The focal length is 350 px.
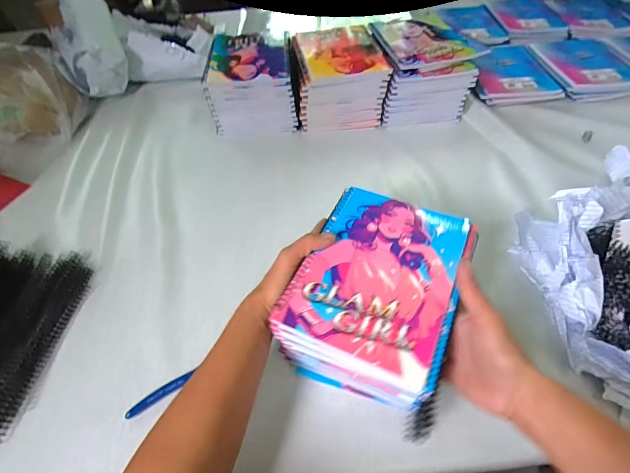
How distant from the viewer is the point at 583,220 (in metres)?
0.417

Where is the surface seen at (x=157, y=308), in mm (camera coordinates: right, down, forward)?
(-209, 96, 468)

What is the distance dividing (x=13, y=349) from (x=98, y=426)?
0.499 ft

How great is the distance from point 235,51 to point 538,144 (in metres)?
0.597

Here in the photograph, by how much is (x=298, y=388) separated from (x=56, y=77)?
2.530ft

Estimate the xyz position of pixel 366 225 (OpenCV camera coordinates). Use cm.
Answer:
(5.8, -1.3, 39.9)

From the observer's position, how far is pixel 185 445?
0.283 metres

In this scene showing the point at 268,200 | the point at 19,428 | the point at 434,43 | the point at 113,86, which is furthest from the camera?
the point at 113,86

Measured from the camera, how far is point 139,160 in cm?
65.1

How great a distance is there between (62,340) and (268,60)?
55.9 centimetres

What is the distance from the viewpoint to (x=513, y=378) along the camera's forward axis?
273 mm

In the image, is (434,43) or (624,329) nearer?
(624,329)

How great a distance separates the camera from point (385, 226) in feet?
1.302

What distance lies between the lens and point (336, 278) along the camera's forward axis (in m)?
0.356

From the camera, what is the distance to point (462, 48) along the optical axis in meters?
0.652

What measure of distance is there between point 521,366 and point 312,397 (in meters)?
0.209

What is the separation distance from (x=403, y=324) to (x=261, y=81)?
50.0cm

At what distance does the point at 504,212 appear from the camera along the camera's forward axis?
20.68 inches

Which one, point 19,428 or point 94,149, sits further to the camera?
point 94,149

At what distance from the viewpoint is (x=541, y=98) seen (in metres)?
0.700

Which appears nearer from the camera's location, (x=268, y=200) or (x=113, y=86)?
(x=268, y=200)

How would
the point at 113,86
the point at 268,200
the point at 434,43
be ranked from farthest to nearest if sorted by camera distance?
the point at 113,86, the point at 434,43, the point at 268,200

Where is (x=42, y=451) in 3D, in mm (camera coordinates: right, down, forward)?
(-284, 224, 367)
